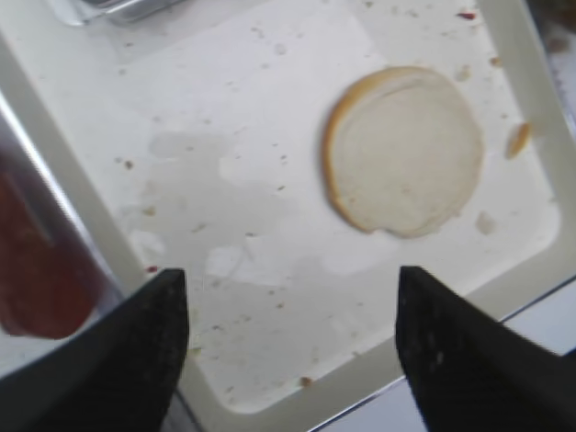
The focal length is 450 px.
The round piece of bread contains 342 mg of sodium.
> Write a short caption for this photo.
Bread bun half on a crumb-strewn tray
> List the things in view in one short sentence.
In view are a round piece of bread, a pale tray, scattered crumbs and food bits, a blurry dark red item at the left, part of a metallic object at the top, and two dark gripper fingers.
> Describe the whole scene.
A round piece of bread with a pale face and a golden-brown edge lies on a white tray with raised edges. Small crumbs and bits of food are scattered over the tray's surface. Two dark, blurry gripper fingers reach in from the bottom, and a dark red item is partly visible at the left.
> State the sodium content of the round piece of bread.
342 mg
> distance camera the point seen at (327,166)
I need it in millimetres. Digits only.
238
